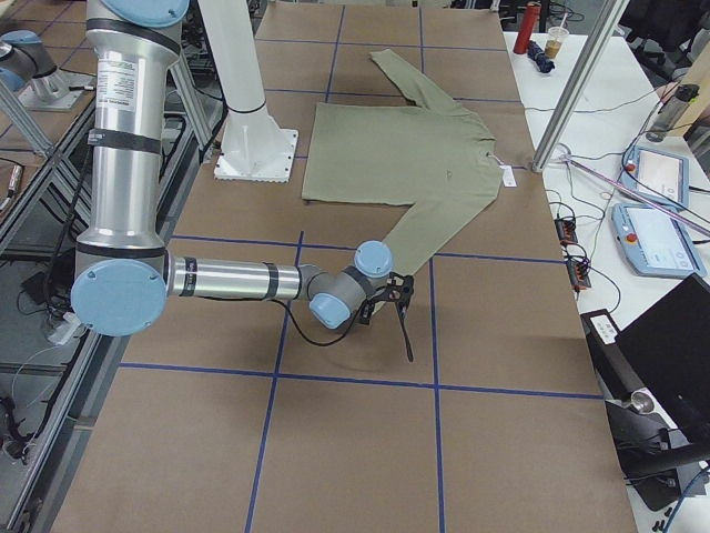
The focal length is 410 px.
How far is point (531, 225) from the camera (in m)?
1.299
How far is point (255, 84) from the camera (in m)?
1.220
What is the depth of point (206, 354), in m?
1.051
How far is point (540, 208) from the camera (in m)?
1.347
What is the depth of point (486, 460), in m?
0.911
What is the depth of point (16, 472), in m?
1.539
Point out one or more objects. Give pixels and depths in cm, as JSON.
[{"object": "white paper price tag", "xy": [508, 178], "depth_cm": 142.2}, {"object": "red water bottle", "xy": [530, 17], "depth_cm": 193.6}, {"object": "iced coffee cup", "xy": [557, 36], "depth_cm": 201.7}, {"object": "dark folded umbrella", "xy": [535, 51], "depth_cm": 203.6}, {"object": "aluminium frame post", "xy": [609, 18], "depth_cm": 102.1}, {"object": "clear bottle black lid", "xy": [671, 108], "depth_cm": 163.9}]
